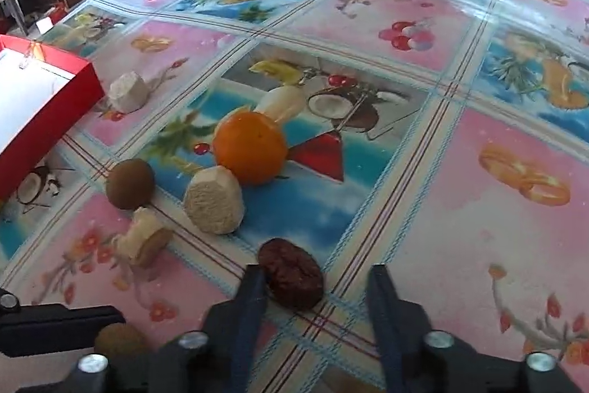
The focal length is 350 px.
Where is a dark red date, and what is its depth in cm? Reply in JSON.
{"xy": [290, 272], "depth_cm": 12.0}
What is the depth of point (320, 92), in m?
0.194
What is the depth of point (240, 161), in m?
0.141
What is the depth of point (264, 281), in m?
0.114
